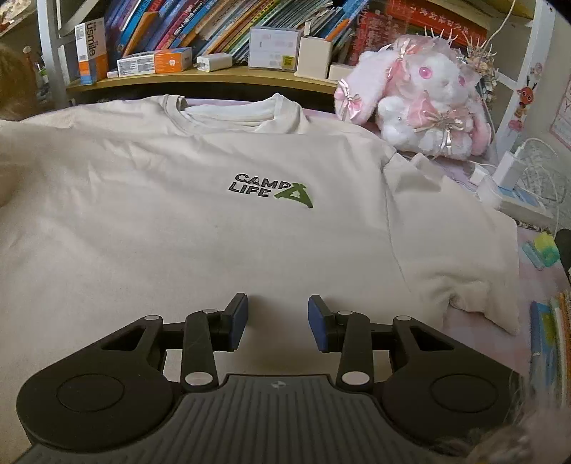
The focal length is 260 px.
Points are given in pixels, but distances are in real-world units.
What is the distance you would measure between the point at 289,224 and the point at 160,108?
282 millimetres

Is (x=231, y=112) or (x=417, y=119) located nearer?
(x=417, y=119)

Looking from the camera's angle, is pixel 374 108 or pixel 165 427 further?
pixel 374 108

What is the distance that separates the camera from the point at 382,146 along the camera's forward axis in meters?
0.301

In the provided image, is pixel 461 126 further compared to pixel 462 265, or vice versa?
pixel 461 126

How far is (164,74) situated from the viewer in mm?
379

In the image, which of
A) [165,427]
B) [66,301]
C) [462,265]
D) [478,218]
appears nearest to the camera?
[165,427]

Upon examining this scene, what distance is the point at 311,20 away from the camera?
33.4 centimetres

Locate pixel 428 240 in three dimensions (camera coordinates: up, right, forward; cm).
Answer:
(-0.2, 14.1, 21.9)

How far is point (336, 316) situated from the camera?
3.87 inches

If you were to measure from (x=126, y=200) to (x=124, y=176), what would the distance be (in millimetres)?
41

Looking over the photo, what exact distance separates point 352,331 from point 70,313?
0.184 m

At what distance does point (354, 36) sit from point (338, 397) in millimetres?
481

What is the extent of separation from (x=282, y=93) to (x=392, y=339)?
0.419m

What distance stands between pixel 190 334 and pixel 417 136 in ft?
1.076

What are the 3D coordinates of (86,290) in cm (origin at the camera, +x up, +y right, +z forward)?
(-3.8, -13.8, 15.7)

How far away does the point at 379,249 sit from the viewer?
8.11 inches

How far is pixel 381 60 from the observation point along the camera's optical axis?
0.274 metres

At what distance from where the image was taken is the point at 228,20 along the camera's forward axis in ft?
1.147

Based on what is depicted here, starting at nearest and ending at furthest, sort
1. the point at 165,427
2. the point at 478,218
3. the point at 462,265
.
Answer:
the point at 165,427, the point at 462,265, the point at 478,218

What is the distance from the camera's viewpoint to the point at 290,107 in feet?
1.109

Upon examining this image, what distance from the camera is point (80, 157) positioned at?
26.4cm

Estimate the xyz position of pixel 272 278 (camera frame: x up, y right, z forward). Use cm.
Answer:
(-2.7, -0.2, 18.0)
